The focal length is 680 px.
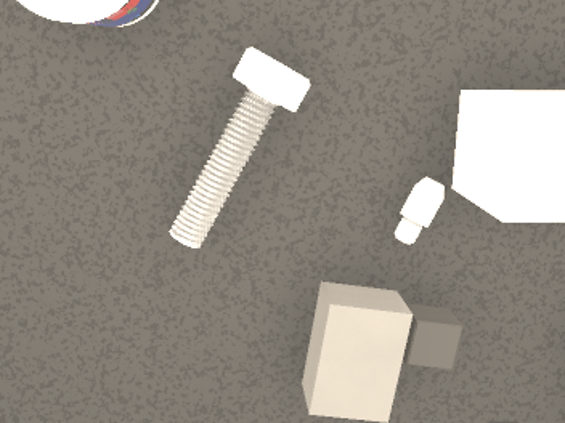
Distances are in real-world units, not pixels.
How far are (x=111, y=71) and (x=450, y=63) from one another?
186mm

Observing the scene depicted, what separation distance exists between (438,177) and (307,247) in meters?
0.09

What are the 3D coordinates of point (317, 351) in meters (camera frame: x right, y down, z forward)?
(0.020, 0.082, 0.392)

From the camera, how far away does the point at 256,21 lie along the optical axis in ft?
1.21

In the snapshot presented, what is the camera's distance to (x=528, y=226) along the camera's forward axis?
1.352 feet

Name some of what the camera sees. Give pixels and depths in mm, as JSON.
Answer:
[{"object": "bolt", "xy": [238, 140], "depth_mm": 360}, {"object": "block", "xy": [355, 351], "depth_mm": 382}, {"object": "cube", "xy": [432, 337], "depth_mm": 393}, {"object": "plug", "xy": [419, 209], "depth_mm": 385}]

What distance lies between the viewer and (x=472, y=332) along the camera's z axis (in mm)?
426

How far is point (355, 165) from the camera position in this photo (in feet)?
1.29

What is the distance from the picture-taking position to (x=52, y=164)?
37.9 centimetres

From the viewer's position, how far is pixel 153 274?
1.311 ft

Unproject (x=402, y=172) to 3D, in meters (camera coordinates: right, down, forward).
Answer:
(0.069, -0.023, 0.397)

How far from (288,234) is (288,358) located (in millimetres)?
80

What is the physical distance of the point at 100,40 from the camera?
0.36m

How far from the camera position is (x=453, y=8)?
0.38 meters
